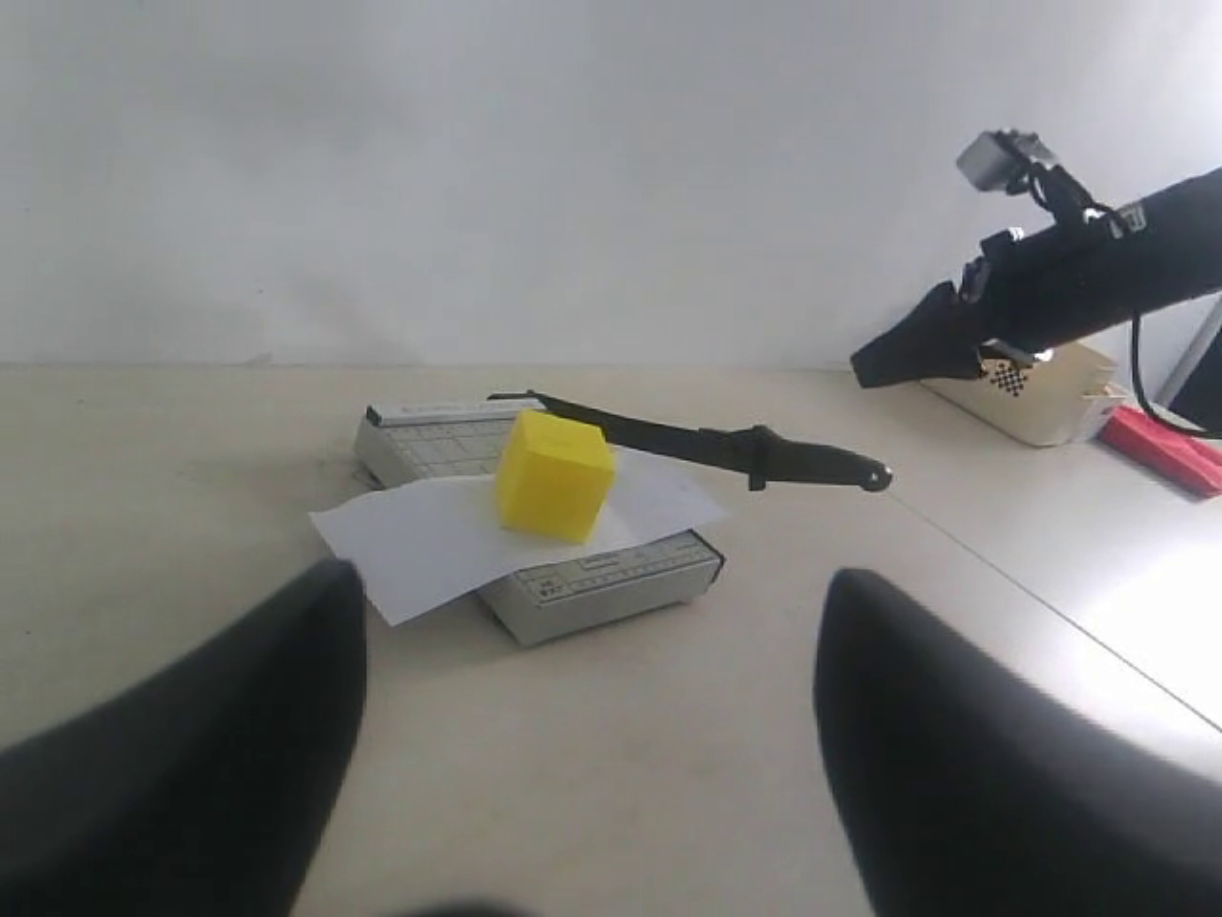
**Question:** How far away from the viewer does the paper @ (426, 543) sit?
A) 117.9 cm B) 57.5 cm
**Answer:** B

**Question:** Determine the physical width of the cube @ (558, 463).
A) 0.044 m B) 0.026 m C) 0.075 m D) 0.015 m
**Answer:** C

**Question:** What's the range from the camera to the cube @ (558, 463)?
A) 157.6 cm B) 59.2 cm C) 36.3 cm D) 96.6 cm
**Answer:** B

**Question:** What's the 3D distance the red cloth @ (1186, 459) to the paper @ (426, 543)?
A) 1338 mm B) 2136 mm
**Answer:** A

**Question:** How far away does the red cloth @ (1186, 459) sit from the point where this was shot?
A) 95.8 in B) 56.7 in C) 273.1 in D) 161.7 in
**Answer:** B

